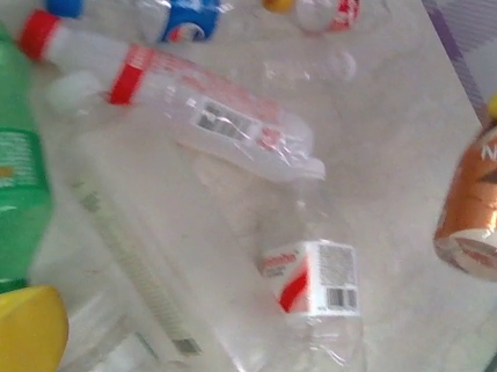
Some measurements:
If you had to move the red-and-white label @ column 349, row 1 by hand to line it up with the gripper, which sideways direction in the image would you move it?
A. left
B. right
A
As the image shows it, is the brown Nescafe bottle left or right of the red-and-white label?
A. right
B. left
A
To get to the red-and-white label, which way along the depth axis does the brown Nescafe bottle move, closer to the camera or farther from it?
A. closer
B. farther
B
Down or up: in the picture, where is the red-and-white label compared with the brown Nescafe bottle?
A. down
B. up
B
